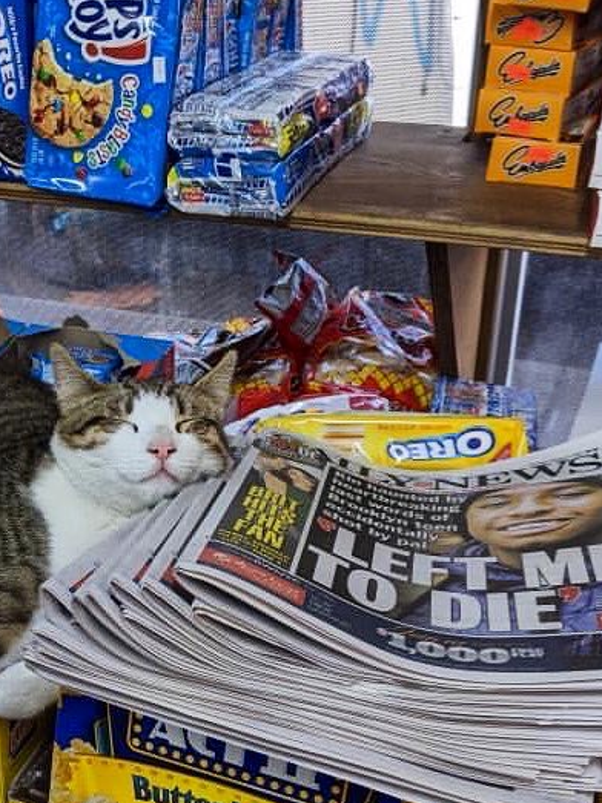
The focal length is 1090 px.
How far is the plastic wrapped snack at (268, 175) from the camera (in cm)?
121.4
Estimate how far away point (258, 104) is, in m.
1.20
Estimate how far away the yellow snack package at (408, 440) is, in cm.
124.1
